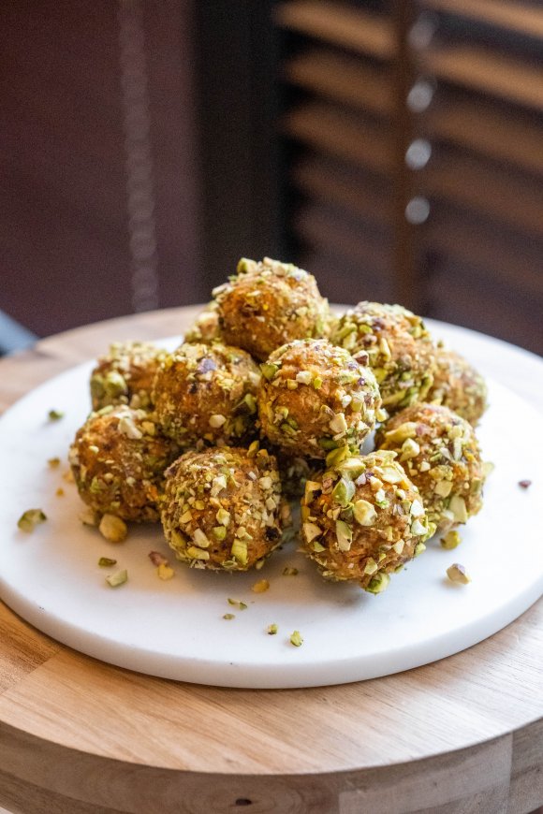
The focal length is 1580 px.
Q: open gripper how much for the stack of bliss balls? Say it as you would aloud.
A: twelve centimetres
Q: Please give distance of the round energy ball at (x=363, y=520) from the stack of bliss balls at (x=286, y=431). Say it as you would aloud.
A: four centimetres
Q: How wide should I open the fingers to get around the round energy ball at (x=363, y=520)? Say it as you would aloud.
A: four centimetres
